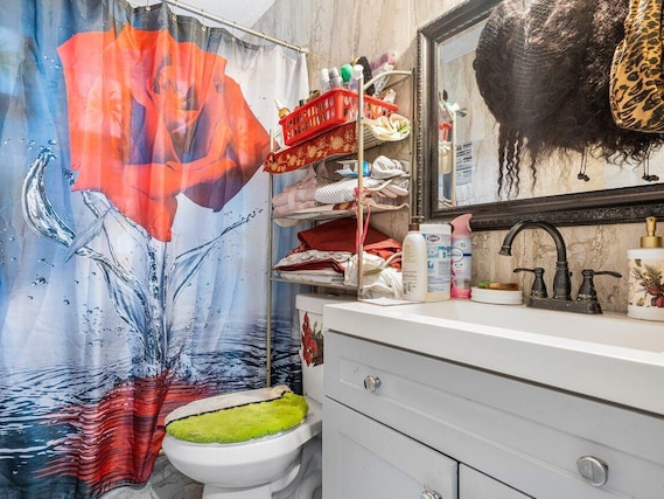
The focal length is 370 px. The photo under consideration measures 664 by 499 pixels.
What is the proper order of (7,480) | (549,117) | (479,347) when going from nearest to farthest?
(479,347)
(549,117)
(7,480)

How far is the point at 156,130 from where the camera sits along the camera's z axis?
4.83 ft

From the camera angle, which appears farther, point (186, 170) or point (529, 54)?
point (186, 170)

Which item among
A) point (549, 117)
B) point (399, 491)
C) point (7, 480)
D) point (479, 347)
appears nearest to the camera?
point (479, 347)

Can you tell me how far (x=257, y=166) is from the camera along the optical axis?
1715 mm

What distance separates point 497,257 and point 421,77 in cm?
65

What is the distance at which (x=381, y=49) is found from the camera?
4.84 ft

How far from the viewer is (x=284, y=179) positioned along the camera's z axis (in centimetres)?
180

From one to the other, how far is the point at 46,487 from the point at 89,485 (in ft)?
0.44

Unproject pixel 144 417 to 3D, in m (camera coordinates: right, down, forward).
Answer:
(-0.73, 0.66, 1.43)

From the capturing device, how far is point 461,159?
1.19 metres

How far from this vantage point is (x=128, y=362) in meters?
1.42

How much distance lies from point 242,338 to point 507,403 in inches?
50.4

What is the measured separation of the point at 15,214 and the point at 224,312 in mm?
830

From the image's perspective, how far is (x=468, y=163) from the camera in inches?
46.0

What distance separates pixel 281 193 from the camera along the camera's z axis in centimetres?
164

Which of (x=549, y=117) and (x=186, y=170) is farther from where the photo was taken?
(x=186, y=170)

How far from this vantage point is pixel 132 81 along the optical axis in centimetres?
144

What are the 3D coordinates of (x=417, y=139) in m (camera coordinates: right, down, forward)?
(0.29, -0.38, 1.30)

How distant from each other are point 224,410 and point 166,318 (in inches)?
18.3

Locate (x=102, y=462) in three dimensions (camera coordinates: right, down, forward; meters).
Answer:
(-0.87, 0.80, 1.37)

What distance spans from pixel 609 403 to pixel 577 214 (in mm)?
563
